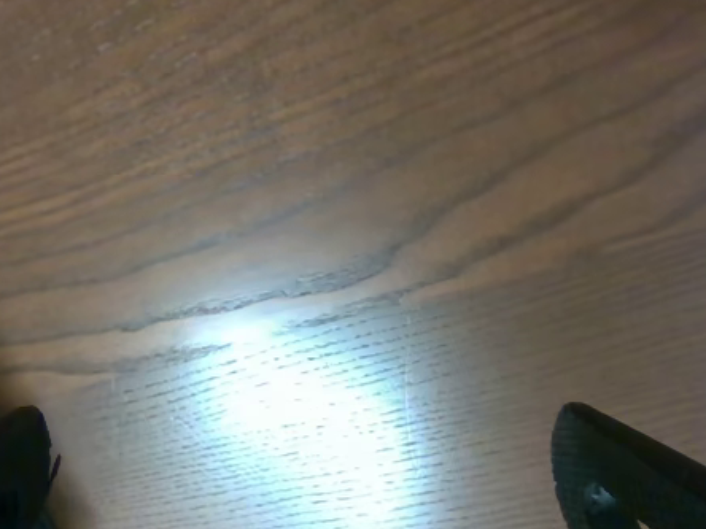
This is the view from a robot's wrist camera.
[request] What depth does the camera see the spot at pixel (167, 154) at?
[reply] 19.8 centimetres
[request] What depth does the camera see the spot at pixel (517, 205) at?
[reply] 20.0 centimetres
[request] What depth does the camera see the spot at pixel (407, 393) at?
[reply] 23.0 centimetres
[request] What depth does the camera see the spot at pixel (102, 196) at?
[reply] 20.5 centimetres
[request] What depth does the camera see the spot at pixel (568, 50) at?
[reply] 18.2 centimetres
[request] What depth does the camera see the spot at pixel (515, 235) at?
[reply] 20.4 centimetres
